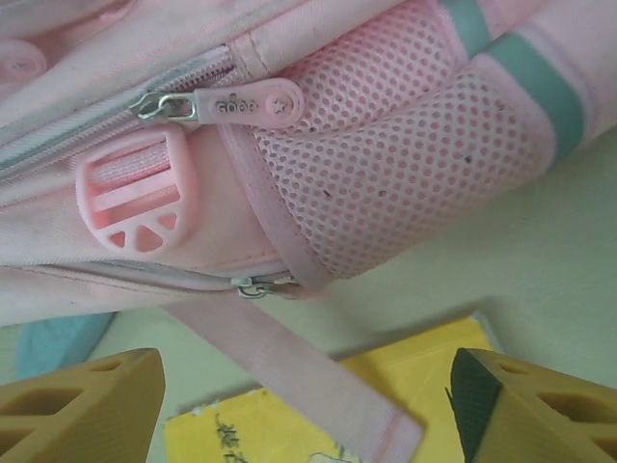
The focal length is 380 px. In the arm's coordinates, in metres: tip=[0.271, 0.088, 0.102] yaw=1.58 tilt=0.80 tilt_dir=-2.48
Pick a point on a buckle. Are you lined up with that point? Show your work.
Buckle: at (134, 199)
Going straight down, the gripper lands at: (413, 330)
Offset right in the picture ≈ -0.047 m
Offset up in the picture ≈ 0.044 m
Picture right, in the arm's axes = (cos(yaw), sin(yaw)) = (cos(1.58), sin(1.58)) = (-0.009, 1.000)
Picture up, in the arm's axes = (-sin(yaw), cos(yaw)) = (-1.000, -0.009)
Move = offset right × picture right + offset up × picture up = -0.047 × (-0.009, 1.000) + 0.044 × (-1.000, -0.009) = (-0.044, -0.047) m
Target = tip + move = (0.271, 0.088) + (-0.044, -0.047) = (0.227, 0.041) m
Distance to move = √((-0.044)² + (-0.047)²) = 0.064 m
Lined up (within 0.02 m)? 0.064 ≥ 0.02, so no
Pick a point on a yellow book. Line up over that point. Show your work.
Yellow book: at (424, 362)
Going straight down, the gripper lands at: (413, 330)
Offset right in the picture ≈ 0.006 m
Offset up in the picture ≈ -0.011 m
Picture right, in the arm's axes = (cos(yaw), sin(yaw)) = (cos(1.58), sin(1.58)) = (-0.009, 1.000)
Picture up, in the arm's axes = (-sin(yaw), cos(yaw)) = (-1.000, -0.009)
Move = offset right × picture right + offset up × picture up = 0.006 × (-0.009, 1.000) + (-0.011) × (-1.000, -0.009) = (0.011, 0.006) m
Target = tip + move = (0.271, 0.088) + (0.011, 0.006) = (0.282, 0.094) m
Distance to move = √(0.011² + 0.006²) = 0.013 m
Already lined up (within 0.02 m)? 0.013 < 0.02, so yes
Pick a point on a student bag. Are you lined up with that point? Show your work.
Student bag: at (386, 58)
Going straight down, the gripper lands at: (413, 330)
Offset right in the picture ≈ 0.019 m, after correcting for the viewing angle (in raw pixels, the point is left of the landing spot)
Offset up in the picture ≈ 0.082 m
Picture right, in the arm's axes = (cos(yaw), sin(yaw)) = (cos(1.58), sin(1.58)) = (-0.009, 1.000)
Picture up, in the arm's axes = (-sin(yaw), cos(yaw)) = (-1.000, -0.009)
Move = offset right × picture right + offset up × picture up = 0.019 × (-0.009, 1.000) + 0.082 × (-1.000, -0.009) = (-0.082, 0.018) m
Target = tip + move = (0.271, 0.088) + (-0.082, 0.018) = (0.189, 0.106) m
Distance to move = √((-0.082)² + 0.018²) = 0.084 m
Lined up (within 0.02 m)? 0.084 ≥ 0.02, so no
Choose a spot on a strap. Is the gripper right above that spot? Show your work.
Strap: at (288, 371)
Going straight down, the gripper lands at: (413, 330)
Offset right in the picture ≈ -0.045 m
Offset up in the picture ≈ -0.017 m
Picture right, in the arm's axes = (cos(yaw), sin(yaw)) = (cos(1.58), sin(1.58)) = (-0.009, 1.000)
Picture up, in the arm's axes = (-sin(yaw), cos(yaw)) = (-1.000, -0.009)
Move = offset right × picture right + offset up × picture up = -0.045 × (-0.009, 1.000) + (-0.017) × (-1.000, -0.009) = (0.017, -0.045) m
Target = tip + move = (0.271, 0.088) + (0.017, -0.045) = (0.288, 0.043) m
Distance to move = √(0.017² + (-0.045)²) = 0.048 m
Lined up (within 0.02 m)? 0.048 ≥ 0.02, so no
